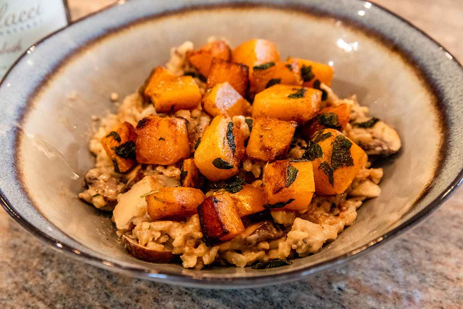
The spot at pixel [47, 122] has a depth from the camera of 29.5 cm.
The camera depth at the sliced mushroom located at [146, 252] is 25.3 cm.
From the lens, the caramelized squash cube located at [288, 103] is about 28.4 cm away.
A string stretched from the spot at pixel [284, 110] to the caramelized squash cube located at [288, 103] would measure 0.4 cm.
In camera coordinates, the spot at pixel [284, 110] has a depth of 28.4 cm.
In this image, the depth of the risotto is roughly 26.7 cm.
The actual distance between the sliced mushroom located at [146, 252] and the risotto located at [234, 158] is close to 5.6 cm.
